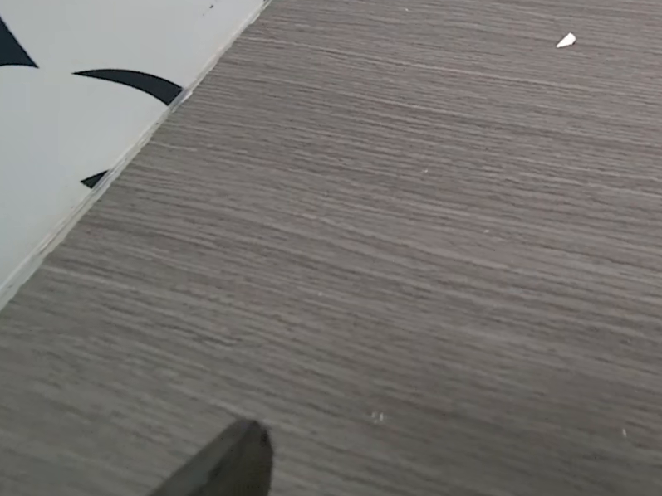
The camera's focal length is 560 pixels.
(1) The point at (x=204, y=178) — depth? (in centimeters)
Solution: 26.0
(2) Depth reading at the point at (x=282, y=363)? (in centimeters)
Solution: 19.7
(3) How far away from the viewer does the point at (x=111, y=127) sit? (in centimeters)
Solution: 33.1
